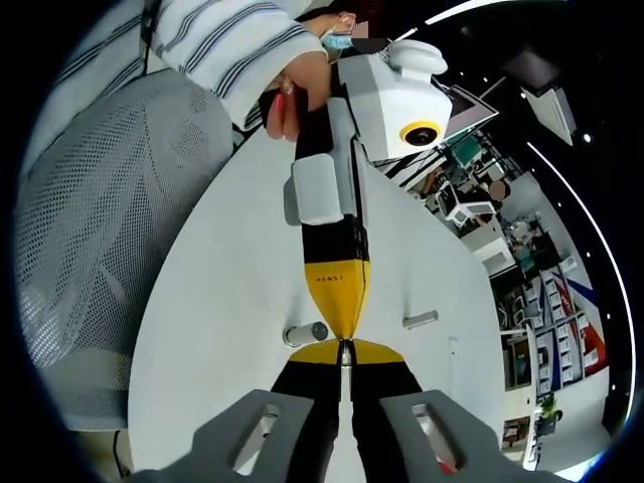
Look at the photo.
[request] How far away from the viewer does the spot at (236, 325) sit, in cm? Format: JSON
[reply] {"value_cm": 20.6}
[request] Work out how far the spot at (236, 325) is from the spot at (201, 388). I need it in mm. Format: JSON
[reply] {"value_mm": 85}
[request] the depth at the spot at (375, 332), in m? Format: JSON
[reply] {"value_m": 0.315}
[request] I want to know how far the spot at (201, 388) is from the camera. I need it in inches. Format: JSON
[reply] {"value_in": 5.8}
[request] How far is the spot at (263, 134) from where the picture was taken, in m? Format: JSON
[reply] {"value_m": 0.375}
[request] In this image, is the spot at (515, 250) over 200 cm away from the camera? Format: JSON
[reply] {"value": true}
